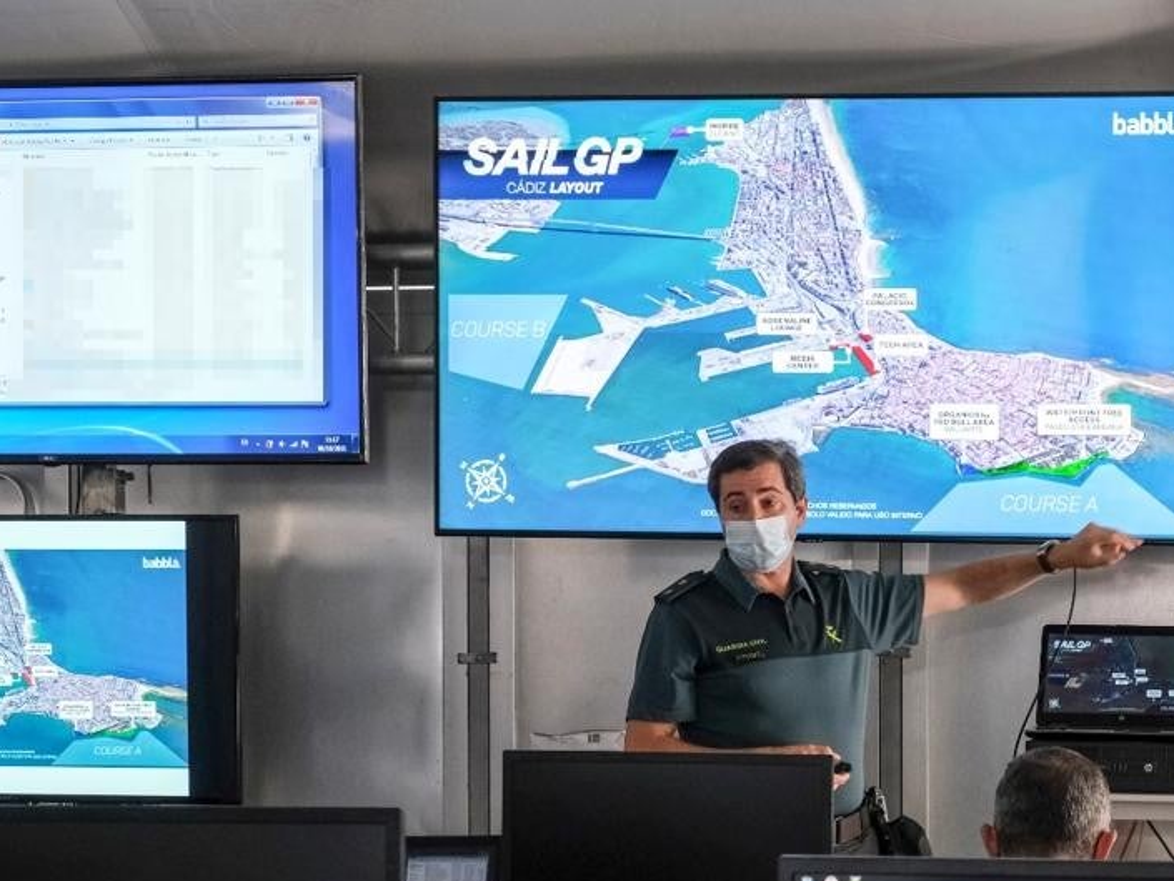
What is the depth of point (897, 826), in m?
4.156
